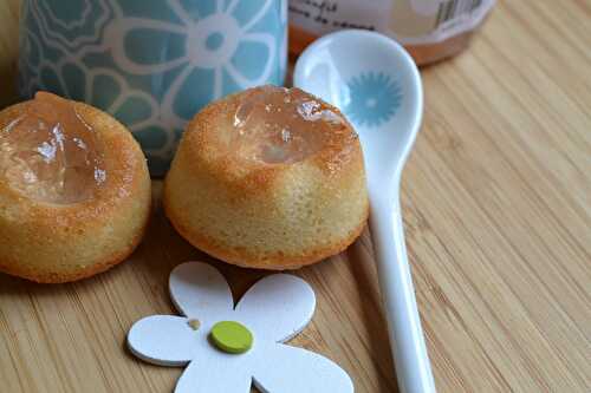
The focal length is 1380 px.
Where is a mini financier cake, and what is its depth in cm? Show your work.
Location: (268, 181)
Edge pixels: (167, 181), (363, 178)
Size in the image = √((363 − 167)² + (181 − 178)²) = 196 px
Real size ≈ 4.2 cm
Distance = focal length × real size ÷ size in the image = 1380 × 4.2 ÷ 196 = 29.6 cm
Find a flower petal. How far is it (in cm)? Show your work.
Location: (277, 307)
Edge pixels: (239, 319), (313, 295)
Size in the image = √((313 − 239)² + (319 − 295)²) = 78 px
Real size ≈ 1.7 cm
Distance = focal length × real size ÷ size in the image = 1380 × 1.7 ÷ 78 = 30.1 cm
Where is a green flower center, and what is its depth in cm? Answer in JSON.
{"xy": [232, 336], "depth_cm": 29.0}
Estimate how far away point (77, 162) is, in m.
0.297
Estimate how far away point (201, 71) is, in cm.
30.8
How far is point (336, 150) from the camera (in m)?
0.296
